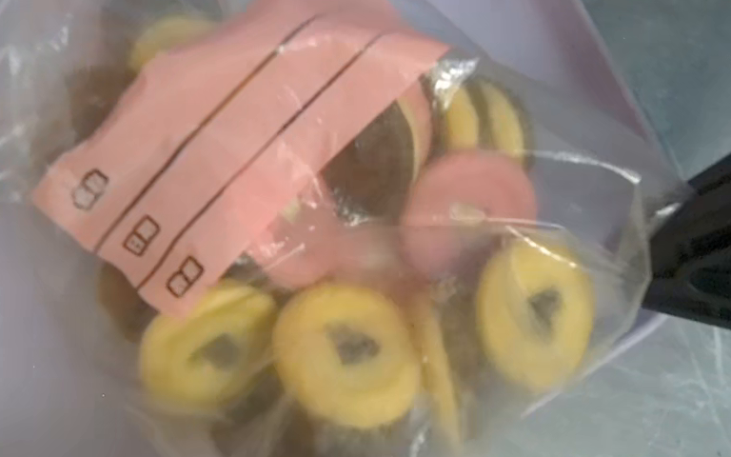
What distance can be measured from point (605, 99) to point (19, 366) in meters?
0.18

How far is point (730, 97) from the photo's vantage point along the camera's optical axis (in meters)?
0.22

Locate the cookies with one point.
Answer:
[345,353]

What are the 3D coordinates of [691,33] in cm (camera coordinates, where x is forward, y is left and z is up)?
(22.3, -11.1, 6.2)

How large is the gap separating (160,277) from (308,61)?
47 mm

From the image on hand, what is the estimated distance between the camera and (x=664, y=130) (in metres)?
0.21

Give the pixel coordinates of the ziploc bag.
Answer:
[38,121]

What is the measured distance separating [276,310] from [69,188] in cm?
4.4

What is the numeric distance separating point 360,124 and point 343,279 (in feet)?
0.09

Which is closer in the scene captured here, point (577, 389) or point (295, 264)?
point (295, 264)

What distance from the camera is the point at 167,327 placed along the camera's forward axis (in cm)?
11.6

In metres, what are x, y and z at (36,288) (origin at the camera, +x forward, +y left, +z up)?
(0.144, 0.075, -0.013)

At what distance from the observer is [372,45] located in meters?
0.13

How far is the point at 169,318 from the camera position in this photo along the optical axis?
11.5 centimetres

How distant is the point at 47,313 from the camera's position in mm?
143

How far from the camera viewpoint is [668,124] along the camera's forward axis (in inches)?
8.25

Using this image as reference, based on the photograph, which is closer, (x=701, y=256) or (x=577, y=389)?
(x=701, y=256)

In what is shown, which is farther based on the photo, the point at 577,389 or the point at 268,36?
the point at 577,389

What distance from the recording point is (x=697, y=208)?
0.13 metres
